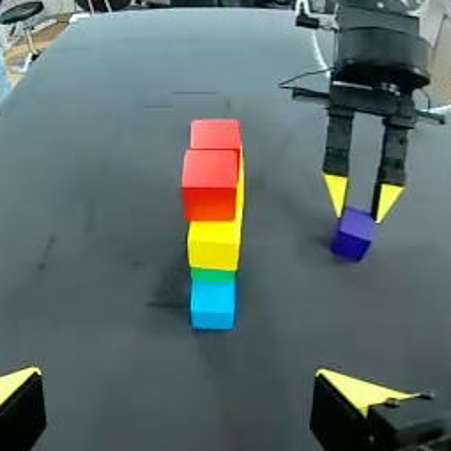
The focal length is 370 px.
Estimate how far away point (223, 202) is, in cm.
20.3
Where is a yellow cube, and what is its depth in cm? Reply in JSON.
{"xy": [213, 239], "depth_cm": 21.3}
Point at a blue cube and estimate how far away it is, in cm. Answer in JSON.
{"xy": [213, 298], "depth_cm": 25.4}
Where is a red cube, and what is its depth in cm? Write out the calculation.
Location: (207, 168)
Edge pixels: (210, 151), (210, 220)
Size in pixels = 220 - 151 = 69 px
Actual size ≈ 4.0 cm
Distance from the camera = focal length × actual size / size in pixels = 370 × 4.0 / 69 = 21.4 cm
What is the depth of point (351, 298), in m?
0.276
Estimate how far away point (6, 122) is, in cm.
47.0
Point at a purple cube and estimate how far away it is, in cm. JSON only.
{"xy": [358, 227], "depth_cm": 28.2}
